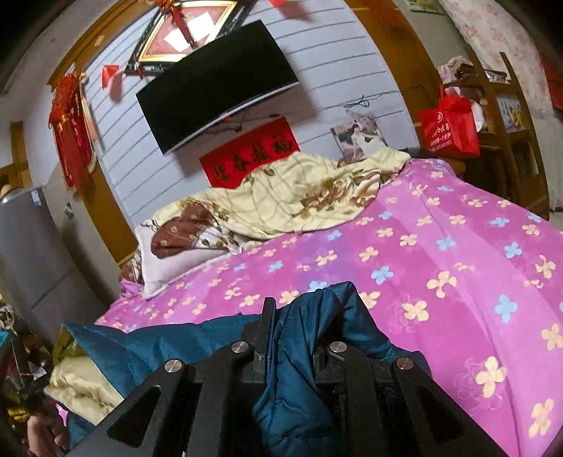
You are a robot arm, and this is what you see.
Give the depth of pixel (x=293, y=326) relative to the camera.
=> Approx. 4.0 inches.
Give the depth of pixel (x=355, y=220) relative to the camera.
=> Approx. 20.2 inches.
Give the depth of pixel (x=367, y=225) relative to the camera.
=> Approx. 18.5 inches.
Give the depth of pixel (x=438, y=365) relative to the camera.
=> Approx. 5.9 inches.
